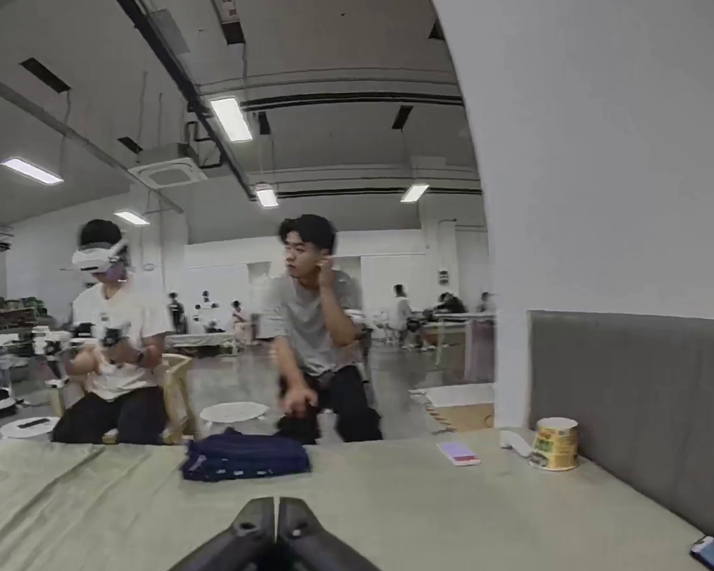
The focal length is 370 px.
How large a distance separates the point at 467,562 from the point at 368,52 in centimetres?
667.9

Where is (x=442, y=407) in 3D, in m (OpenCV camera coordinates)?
(0.763, 1.005, 3.010)

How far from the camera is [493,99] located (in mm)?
1443

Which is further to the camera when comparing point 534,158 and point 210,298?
point 210,298

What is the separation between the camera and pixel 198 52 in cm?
495.2

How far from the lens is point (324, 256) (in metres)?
1.521

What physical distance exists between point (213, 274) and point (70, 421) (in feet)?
25.381

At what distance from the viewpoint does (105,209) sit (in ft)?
26.026

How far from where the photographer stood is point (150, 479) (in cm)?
71.8

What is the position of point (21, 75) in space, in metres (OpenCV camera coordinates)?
(-5.086, -3.889, 3.721)

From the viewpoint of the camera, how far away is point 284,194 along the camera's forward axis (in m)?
8.778

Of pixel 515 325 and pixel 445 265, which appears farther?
pixel 445 265

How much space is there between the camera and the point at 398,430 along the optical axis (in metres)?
2.671

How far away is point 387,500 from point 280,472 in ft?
0.947

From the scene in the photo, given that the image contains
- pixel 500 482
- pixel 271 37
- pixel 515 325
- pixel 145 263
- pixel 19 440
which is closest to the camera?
pixel 500 482

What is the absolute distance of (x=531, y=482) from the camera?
726 millimetres

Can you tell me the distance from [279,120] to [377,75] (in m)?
2.721

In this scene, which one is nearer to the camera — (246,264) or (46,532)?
(46,532)

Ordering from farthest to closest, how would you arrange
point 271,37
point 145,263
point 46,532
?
point 145,263, point 271,37, point 46,532

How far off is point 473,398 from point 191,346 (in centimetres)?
636.2

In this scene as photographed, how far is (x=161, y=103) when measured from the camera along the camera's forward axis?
589.6 centimetres

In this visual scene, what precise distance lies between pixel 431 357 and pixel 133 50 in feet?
23.602

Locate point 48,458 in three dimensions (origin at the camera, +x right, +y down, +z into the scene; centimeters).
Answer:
(-92.4, 50.3, 74.7)
